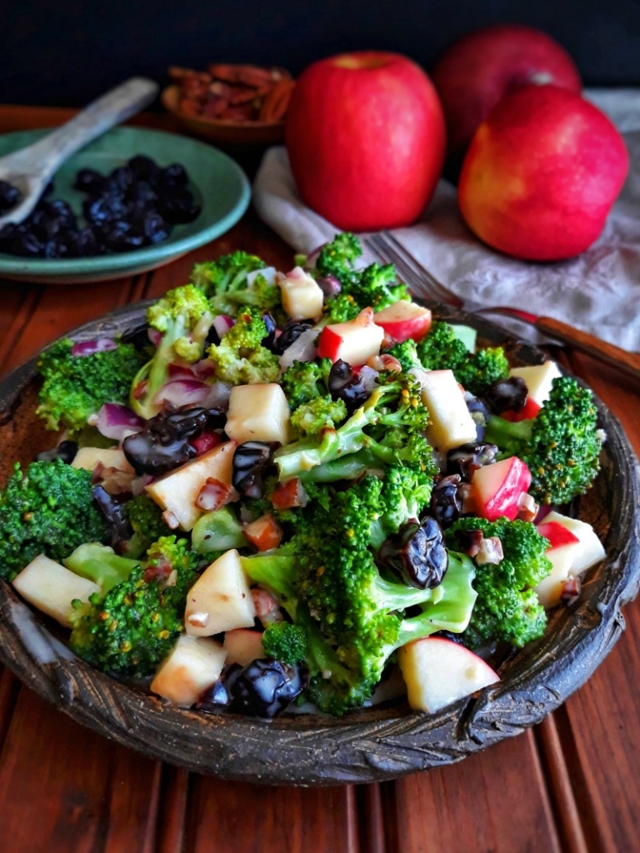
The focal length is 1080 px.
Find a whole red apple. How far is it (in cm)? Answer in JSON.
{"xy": [365, 139], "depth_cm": 44.8}
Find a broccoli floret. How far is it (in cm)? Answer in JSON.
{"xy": [354, 598], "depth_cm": 26.7}
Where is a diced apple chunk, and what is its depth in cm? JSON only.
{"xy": [568, 557], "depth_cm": 29.5}
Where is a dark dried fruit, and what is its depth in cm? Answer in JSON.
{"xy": [256, 688], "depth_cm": 26.3}
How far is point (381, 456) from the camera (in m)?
0.296
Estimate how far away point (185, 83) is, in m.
0.544
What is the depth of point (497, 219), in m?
0.451
